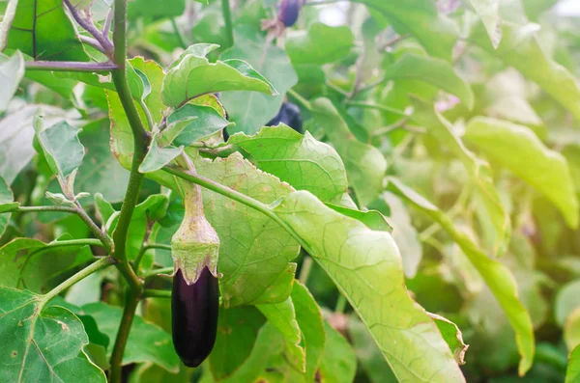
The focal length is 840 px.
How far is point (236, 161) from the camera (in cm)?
74.6
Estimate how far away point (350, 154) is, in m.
1.042
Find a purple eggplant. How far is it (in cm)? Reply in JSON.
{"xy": [194, 316], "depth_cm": 74.0}
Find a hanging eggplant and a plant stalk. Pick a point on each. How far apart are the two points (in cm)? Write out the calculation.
Hanging eggplant: pixel (194, 281), depth: about 72.7 cm
Plant stalk: pixel (78, 277), depth: about 76.2 cm
Offset across the image: about 10.9 cm
Depth offset = 76.2 - 72.7 = 3.5 cm
Total distance = sqrt(offset across the image^2 + depth offset^2) = sqrt(10.9^2 + 3.5^2) = 11.4 cm
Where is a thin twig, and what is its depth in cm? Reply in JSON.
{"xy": [71, 67], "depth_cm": 67.4}
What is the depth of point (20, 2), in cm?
67.2
